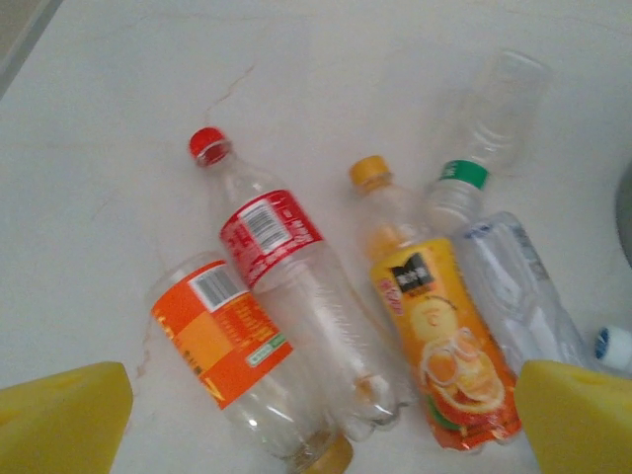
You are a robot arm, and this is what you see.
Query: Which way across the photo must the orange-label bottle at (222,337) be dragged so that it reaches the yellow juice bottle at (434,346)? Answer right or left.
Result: right
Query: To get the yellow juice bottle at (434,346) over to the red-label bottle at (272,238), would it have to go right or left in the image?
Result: left
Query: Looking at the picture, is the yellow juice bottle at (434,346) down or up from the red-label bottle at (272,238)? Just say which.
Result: down
